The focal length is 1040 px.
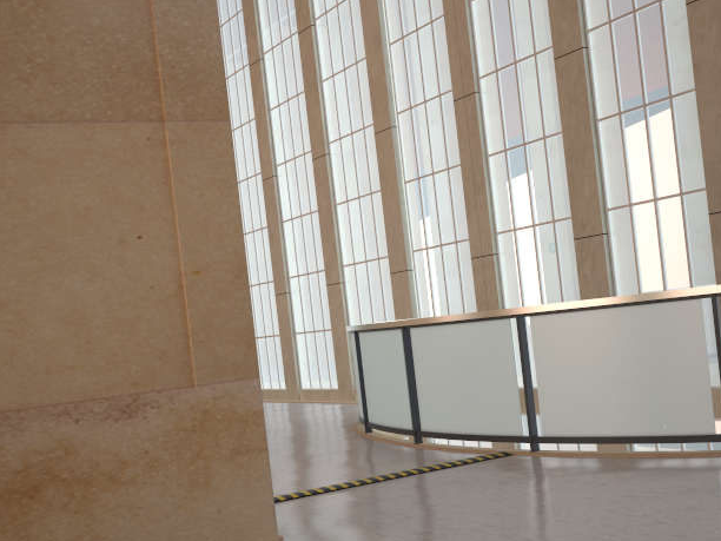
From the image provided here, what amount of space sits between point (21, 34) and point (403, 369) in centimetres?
838

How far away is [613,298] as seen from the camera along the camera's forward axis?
1160 centimetres

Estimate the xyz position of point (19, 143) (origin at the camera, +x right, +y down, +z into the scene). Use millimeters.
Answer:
(-2472, -921, 7561)

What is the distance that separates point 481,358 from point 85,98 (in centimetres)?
682

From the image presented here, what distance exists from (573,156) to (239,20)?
15708 mm

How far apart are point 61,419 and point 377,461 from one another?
21.2 feet

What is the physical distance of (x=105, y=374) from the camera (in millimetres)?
7699

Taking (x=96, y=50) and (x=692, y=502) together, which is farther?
(x=692, y=502)

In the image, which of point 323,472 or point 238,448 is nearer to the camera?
point 238,448

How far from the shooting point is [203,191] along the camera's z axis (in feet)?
27.0

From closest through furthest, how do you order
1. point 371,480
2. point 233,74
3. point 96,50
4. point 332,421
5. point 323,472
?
point 96,50 → point 371,480 → point 323,472 → point 332,421 → point 233,74

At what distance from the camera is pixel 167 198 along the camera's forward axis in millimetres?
8102

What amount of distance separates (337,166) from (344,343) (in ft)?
15.7

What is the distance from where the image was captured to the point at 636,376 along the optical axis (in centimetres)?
1151

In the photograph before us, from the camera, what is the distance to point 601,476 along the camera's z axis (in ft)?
34.1

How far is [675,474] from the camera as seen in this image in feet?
33.0

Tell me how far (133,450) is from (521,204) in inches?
604

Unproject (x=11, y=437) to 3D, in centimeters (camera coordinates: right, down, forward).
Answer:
(-248, 119, 727)

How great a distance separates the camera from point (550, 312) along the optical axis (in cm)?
1220

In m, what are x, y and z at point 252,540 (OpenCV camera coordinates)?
(-0.85, 2.14, 8.13)

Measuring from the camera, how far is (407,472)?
11882mm

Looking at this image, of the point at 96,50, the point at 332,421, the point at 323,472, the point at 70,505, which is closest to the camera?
the point at 70,505

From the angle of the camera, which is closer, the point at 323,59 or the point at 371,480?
the point at 371,480
